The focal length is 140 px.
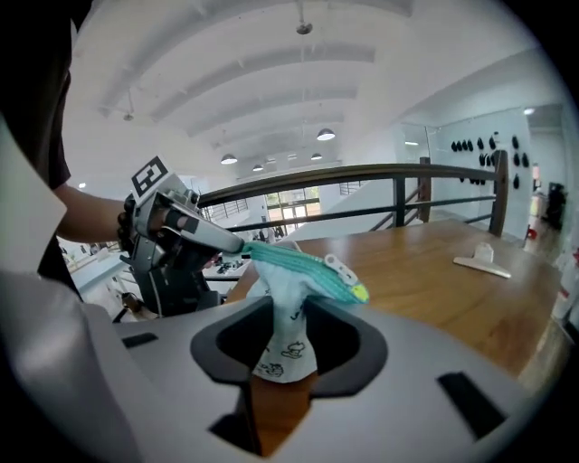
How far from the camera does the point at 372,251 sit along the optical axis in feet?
1.28

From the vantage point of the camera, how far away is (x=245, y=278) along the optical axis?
380 millimetres

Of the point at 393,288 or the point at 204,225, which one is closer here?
the point at 204,225

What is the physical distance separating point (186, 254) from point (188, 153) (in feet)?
18.62

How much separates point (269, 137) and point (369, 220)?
194.95 inches

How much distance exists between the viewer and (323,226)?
7.068 ft

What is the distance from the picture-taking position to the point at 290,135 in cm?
487.2

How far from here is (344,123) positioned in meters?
4.42

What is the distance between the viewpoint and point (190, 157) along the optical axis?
12.889 ft

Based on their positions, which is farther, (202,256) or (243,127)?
(243,127)

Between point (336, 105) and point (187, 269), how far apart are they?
5.30m

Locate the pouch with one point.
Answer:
(303, 272)

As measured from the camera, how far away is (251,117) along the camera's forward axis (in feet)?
11.52

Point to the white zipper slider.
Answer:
(336, 265)

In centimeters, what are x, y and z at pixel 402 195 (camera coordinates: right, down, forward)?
(60.5, -18.2, 60.7)

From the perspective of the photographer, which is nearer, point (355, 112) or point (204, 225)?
point (204, 225)

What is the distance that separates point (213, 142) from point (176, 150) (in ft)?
5.06

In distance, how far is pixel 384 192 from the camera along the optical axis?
1941 millimetres

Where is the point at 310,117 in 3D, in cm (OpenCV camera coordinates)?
(69.5, -384.9, 387.2)
